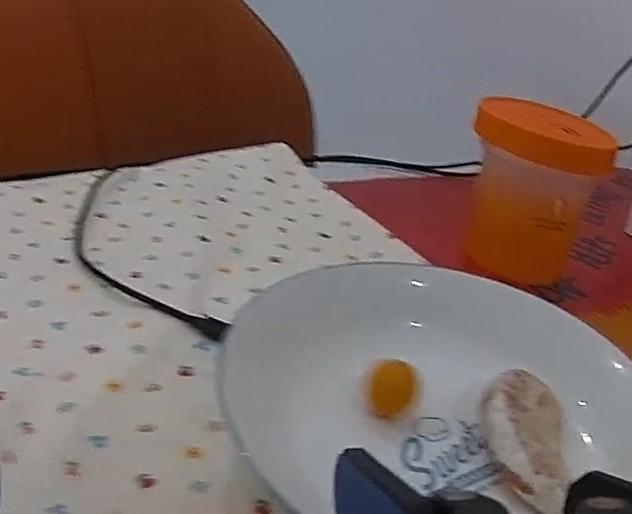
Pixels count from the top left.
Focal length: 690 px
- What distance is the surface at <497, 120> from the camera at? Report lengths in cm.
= 42.5
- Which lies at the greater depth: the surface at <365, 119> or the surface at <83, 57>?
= surface at <365, 119>
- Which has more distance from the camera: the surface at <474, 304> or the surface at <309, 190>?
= surface at <309, 190>
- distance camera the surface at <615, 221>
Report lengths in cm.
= 61.5
